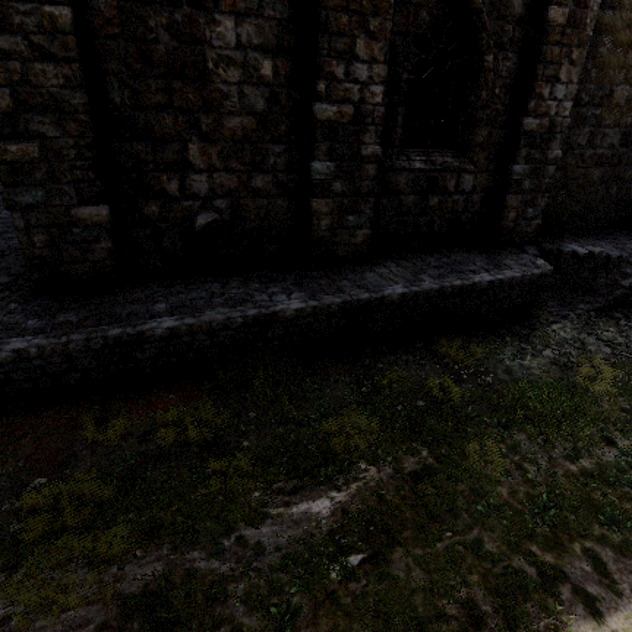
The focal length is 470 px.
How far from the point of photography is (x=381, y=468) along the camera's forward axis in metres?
6.11

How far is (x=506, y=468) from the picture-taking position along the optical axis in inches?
244

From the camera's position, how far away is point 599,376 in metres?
8.08

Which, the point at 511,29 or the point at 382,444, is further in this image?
the point at 511,29

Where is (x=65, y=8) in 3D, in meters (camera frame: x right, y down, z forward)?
(-3.23, -4.00, 6.15)

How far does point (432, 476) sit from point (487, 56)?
7870mm

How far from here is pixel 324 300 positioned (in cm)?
802

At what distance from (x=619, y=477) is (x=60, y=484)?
278 inches

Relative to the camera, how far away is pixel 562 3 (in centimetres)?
845

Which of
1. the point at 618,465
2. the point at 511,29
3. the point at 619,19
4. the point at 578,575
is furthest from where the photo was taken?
the point at 619,19

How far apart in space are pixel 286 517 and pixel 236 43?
22.5 ft

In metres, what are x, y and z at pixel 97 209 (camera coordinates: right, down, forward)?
(-3.42, -1.68, 7.55)

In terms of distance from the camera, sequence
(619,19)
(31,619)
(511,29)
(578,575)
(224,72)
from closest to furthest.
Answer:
1. (31,619)
2. (578,575)
3. (224,72)
4. (511,29)
5. (619,19)

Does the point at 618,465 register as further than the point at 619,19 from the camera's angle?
No

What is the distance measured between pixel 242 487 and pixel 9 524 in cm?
239

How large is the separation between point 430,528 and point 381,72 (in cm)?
710

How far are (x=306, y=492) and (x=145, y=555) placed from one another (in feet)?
5.95

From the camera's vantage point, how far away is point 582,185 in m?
11.3

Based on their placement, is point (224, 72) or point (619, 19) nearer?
point (224, 72)

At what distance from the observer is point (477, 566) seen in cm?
503

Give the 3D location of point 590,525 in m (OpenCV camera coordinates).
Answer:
(3.33, 2.53, 5.55)

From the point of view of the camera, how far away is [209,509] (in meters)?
5.39

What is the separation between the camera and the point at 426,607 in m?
4.63
